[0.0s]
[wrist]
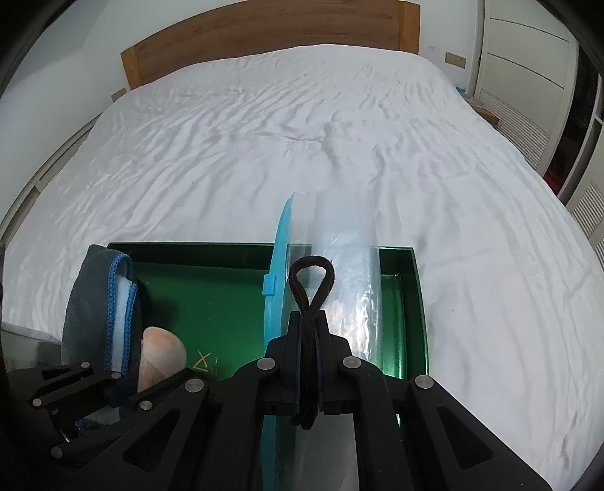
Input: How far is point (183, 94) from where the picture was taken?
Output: Looks like 60.6 cm.
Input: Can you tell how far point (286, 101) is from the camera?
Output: Roughly 41.8 cm from the viewpoint.
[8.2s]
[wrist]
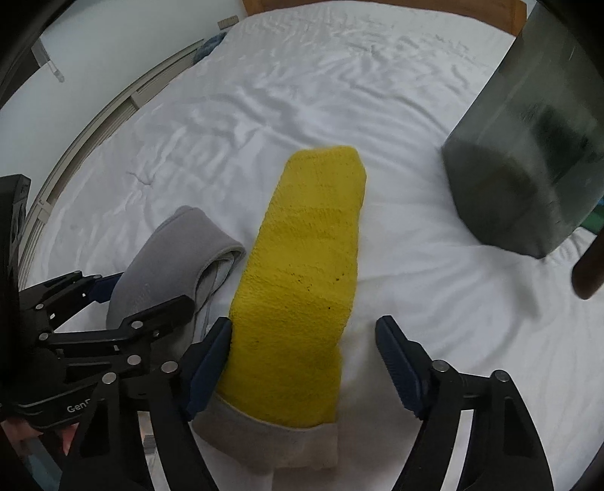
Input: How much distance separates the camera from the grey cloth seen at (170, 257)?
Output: Roughly 12.7 cm from the viewpoint.
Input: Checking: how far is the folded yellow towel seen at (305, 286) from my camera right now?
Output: Around 10.5 cm.
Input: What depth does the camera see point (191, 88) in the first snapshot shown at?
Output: Depth: 61.7 cm.
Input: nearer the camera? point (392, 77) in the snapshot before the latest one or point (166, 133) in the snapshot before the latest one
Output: Point (166, 133) in the snapshot before the latest one is closer to the camera.
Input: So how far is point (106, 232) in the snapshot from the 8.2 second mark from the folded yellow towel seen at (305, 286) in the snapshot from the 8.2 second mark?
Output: About 26.1 cm apart.
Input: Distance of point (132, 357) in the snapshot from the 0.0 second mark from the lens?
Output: 13.1 cm or so.
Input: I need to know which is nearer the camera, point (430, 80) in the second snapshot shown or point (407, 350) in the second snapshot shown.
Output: Going with point (407, 350) in the second snapshot shown.
